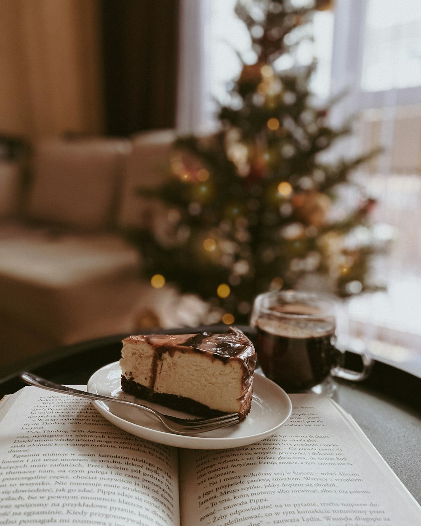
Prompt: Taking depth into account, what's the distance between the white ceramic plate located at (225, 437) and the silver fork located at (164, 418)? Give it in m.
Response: Roughly 0.051 meters

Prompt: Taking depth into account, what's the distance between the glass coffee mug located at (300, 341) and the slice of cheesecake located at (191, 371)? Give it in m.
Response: Roughly 0.115 meters

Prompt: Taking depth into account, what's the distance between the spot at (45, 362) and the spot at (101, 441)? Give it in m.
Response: Roughly 0.182 meters

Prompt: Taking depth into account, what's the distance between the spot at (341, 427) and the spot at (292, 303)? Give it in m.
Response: Roughly 0.144 meters

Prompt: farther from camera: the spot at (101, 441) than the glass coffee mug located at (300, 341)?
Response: No

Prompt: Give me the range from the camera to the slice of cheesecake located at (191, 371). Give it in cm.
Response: Roughly 44.7 centimeters

